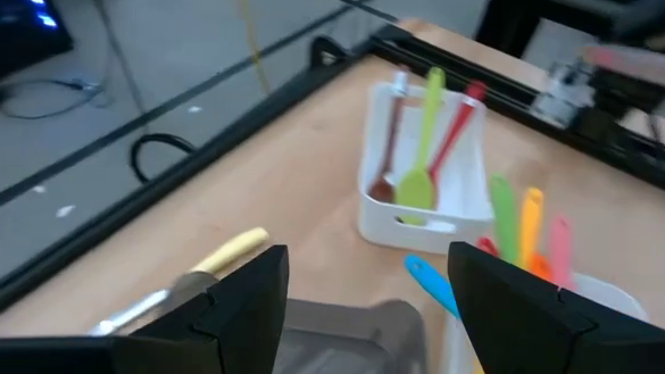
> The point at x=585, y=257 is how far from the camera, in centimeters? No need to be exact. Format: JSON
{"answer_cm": 42}
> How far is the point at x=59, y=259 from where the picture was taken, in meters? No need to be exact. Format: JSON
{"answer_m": 0.35}
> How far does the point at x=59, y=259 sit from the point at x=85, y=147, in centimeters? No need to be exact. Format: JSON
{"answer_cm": 146}
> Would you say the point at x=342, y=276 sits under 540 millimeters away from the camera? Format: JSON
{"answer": true}
